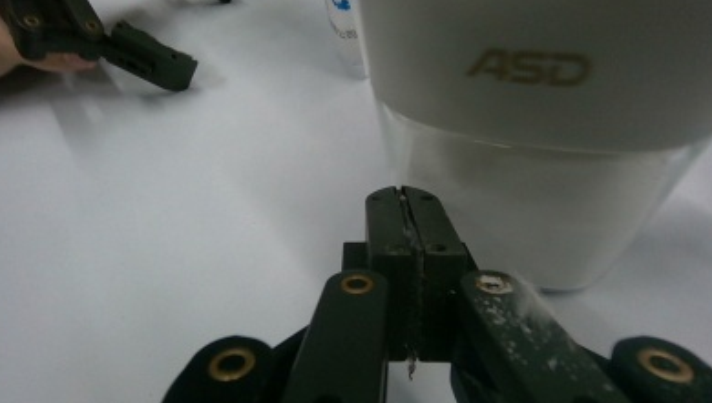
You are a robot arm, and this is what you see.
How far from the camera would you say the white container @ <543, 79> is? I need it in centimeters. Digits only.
6.2
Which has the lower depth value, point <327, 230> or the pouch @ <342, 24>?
point <327, 230>
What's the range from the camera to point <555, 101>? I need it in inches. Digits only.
2.5
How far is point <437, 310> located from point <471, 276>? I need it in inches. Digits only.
0.4
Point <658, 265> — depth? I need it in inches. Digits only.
4.8
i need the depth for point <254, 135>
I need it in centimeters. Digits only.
19.1
